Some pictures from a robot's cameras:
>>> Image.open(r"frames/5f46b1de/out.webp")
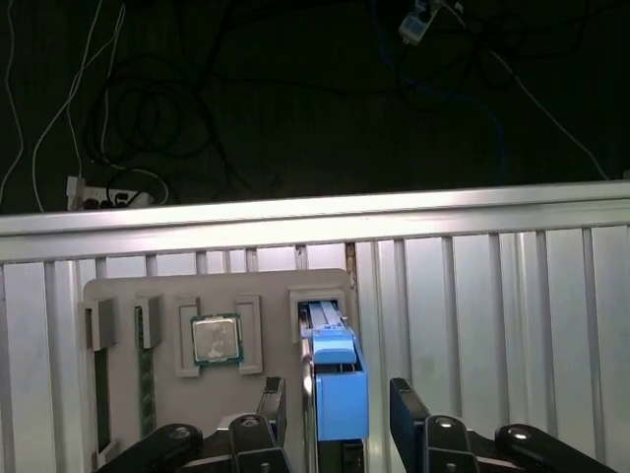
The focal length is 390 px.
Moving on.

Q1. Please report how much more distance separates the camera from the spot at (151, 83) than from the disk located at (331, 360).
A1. Roughly 97.4 centimetres.

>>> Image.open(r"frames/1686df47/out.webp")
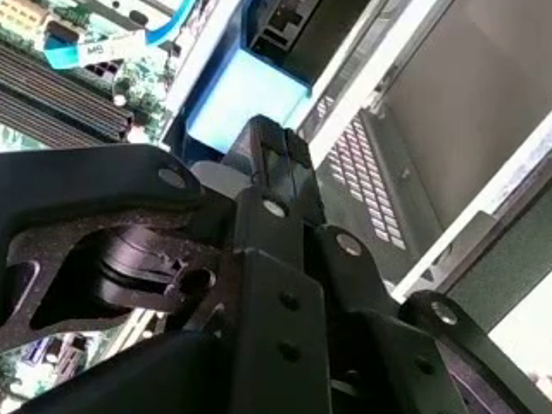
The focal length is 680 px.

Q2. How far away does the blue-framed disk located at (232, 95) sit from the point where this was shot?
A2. Roughly 16.9 centimetres.

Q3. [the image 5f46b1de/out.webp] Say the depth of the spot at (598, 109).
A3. Roughly 117.6 centimetres.

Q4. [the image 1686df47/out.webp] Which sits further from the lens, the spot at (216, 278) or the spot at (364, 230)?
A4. The spot at (364, 230).

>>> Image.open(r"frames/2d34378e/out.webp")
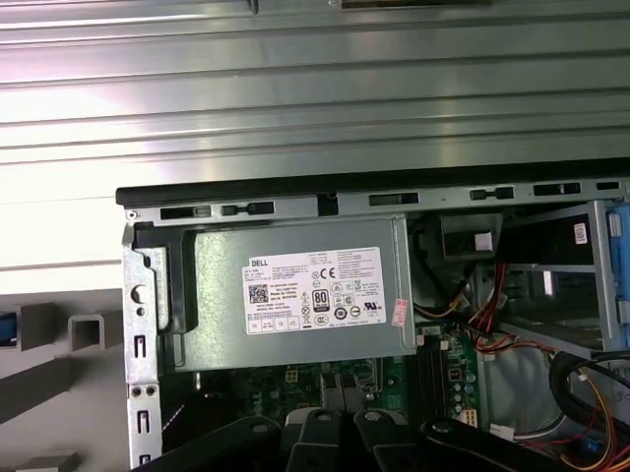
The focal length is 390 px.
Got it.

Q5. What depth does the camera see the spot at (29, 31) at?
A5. Roughly 38.0 centimetres.

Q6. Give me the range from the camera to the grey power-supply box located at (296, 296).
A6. Roughly 21.5 centimetres.

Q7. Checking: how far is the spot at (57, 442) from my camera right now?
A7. Roughly 35.4 centimetres.

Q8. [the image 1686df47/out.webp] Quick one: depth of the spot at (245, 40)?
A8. Roughly 16.7 centimetres.

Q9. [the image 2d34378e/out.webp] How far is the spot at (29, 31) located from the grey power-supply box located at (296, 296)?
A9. Roughly 39.6 centimetres.

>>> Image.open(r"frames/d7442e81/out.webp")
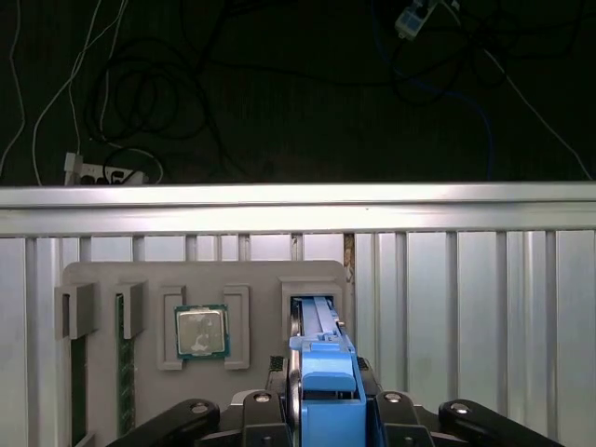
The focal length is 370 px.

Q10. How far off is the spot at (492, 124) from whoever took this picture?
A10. Roughly 112.0 centimetres.

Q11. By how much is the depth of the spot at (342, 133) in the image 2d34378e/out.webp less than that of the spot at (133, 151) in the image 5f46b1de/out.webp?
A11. 74.2 centimetres.

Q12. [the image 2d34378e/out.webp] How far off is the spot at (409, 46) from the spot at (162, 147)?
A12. Roughly 26.4 centimetres.

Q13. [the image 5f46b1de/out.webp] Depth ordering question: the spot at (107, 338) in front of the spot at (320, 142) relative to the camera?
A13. Yes.

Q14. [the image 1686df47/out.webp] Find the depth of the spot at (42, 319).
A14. Roughly 10.0 centimetres.

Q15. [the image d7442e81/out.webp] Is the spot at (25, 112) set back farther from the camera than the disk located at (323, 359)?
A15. Yes.

